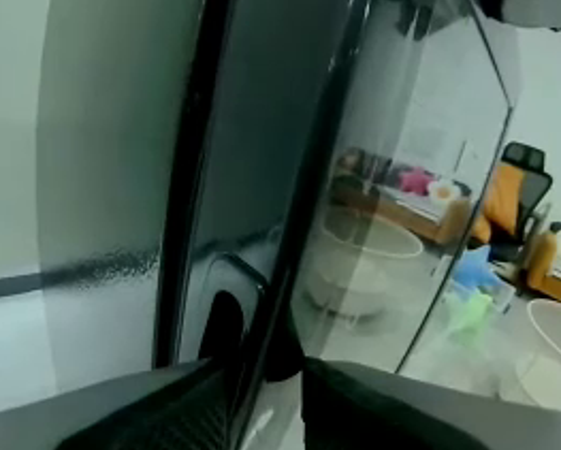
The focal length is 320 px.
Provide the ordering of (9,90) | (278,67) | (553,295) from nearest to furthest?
(278,67) < (9,90) < (553,295)

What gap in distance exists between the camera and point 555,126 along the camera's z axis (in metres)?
2.377

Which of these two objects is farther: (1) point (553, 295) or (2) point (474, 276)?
(1) point (553, 295)

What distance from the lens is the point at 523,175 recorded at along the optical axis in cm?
210.6

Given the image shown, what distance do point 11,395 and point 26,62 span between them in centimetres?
66.0

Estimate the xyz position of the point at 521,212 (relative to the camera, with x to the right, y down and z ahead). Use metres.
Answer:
(1.815, -0.071, 2.142)

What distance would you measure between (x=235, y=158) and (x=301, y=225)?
2.9cm

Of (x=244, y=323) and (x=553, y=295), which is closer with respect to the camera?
(x=244, y=323)

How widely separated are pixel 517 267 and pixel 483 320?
1.222 meters

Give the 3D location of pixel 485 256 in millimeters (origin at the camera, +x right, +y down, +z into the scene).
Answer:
(1225, 204, 1777)

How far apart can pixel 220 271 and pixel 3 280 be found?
2.668ft

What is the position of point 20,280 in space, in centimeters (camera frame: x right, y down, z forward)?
(-62.3, 14.5, 64.2)

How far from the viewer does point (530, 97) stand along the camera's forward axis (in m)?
2.452

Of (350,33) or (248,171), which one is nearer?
(350,33)

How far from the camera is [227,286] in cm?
10.1

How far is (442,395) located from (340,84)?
80 millimetres

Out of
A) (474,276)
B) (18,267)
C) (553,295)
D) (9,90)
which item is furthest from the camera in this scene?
(553,295)

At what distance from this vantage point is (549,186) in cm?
201.2

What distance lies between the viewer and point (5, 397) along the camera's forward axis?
0.489m

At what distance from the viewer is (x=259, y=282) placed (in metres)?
0.094

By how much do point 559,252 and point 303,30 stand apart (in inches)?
131.04

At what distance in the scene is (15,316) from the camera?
2.006ft

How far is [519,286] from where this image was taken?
2366mm
